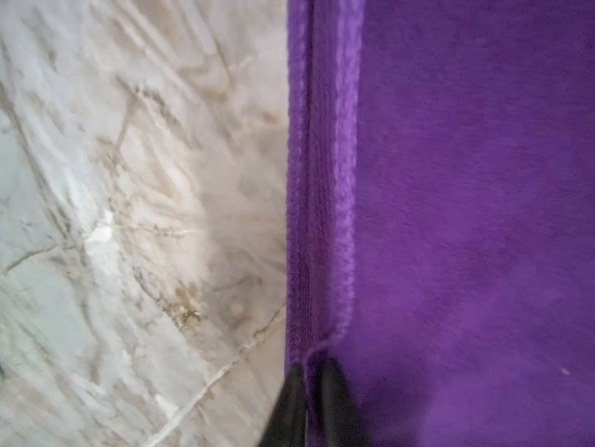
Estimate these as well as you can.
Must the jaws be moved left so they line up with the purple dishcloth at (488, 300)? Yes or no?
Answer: no
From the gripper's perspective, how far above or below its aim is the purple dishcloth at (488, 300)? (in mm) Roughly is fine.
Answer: Go 34 millimeters up.
